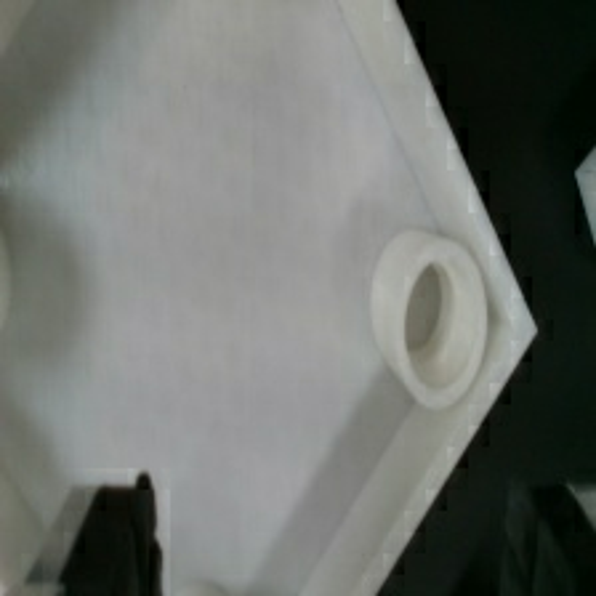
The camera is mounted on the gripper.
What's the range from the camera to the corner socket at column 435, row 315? 16.8 centimeters.
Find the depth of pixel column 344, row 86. 15.8 centimeters.
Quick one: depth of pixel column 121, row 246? 15.1 centimeters.
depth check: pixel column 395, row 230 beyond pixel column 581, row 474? No.
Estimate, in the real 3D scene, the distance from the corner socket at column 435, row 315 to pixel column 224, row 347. 8.3 centimeters.
